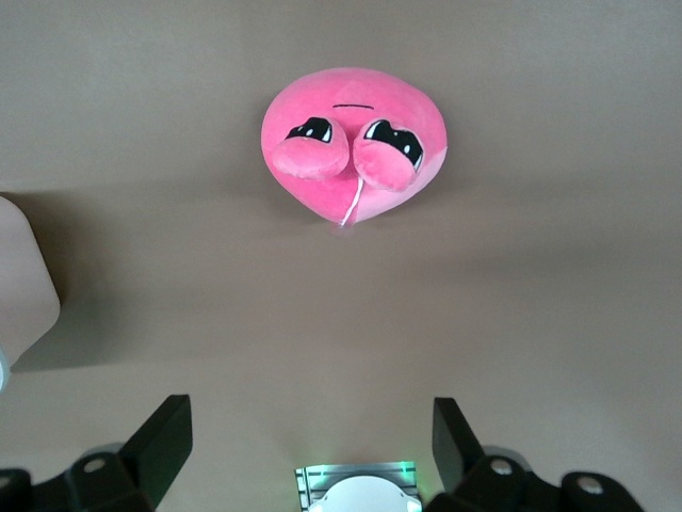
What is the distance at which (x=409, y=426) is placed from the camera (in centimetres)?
62.9

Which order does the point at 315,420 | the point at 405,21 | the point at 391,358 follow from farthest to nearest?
the point at 315,420 → the point at 391,358 → the point at 405,21

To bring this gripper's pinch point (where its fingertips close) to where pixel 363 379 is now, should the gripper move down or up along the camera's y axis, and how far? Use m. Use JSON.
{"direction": "down", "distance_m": 0.117}

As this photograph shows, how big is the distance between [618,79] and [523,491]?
1.689 feet

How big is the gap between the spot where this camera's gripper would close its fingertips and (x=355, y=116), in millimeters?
252

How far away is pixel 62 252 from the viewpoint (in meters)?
0.541

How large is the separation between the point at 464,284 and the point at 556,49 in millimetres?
291

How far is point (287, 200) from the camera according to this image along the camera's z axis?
0.512 m

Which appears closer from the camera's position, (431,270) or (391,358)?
(431,270)

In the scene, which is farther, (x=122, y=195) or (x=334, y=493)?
(x=334, y=493)

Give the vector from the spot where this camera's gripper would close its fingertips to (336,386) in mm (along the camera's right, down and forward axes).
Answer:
(0, 130, 443)

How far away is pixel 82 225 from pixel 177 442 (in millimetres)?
491

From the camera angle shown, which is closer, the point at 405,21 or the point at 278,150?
the point at 278,150

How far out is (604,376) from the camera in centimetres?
59.2

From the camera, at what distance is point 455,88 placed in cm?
46.4

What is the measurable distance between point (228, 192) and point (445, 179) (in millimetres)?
267

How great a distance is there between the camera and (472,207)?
0.511 metres

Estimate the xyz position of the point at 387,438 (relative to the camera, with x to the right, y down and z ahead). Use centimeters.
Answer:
(6.8, 28.2, 63.8)

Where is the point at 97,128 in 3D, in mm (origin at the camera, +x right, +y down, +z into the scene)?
(-293, -154, 486)

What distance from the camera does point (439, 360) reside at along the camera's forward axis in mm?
587

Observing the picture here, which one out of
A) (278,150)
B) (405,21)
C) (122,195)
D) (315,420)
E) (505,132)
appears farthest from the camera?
(315,420)

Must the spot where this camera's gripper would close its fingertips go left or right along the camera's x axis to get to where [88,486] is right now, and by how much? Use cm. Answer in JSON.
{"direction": "left", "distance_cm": 5.0}

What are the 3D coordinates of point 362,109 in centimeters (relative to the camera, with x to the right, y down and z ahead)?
(1.6, -12.4, 34.5)

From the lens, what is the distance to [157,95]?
473 mm

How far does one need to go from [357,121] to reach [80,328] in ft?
1.643

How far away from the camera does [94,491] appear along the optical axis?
0.316 feet

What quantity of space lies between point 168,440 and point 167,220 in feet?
1.445
